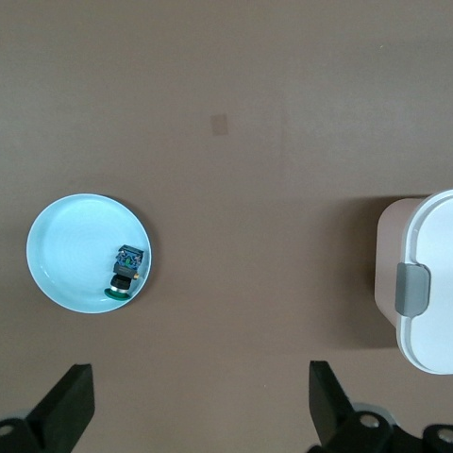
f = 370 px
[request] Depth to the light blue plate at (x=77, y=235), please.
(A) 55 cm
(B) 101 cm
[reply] A
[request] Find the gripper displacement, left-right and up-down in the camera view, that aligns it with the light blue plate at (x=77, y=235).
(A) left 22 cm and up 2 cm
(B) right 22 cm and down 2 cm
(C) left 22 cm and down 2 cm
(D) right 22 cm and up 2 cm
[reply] A
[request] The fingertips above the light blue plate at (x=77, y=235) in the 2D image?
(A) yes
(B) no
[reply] B
